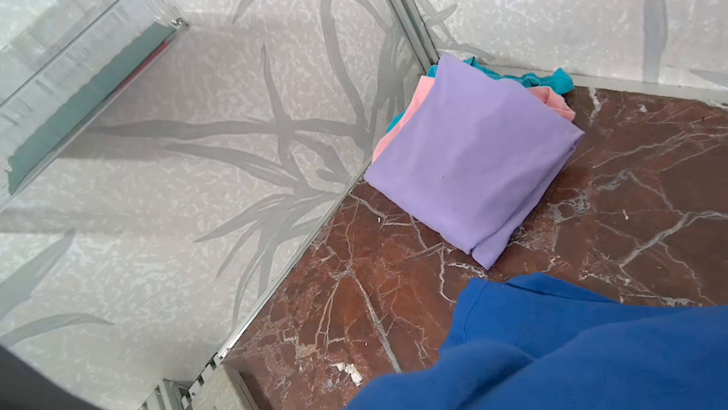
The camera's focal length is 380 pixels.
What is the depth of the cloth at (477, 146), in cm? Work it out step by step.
Real size ≈ 19.5 cm
Edge pixels: (424, 222), (521, 86)
Size in the image = sqrt((521 - 424)^2 + (222 - 86)^2) = 167 px
Distance = focal length * real size / size in the image = 380 * 19.5 / 167 = 44.4 cm
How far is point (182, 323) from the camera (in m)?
0.639
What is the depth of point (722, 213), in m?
0.359
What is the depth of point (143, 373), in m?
0.625
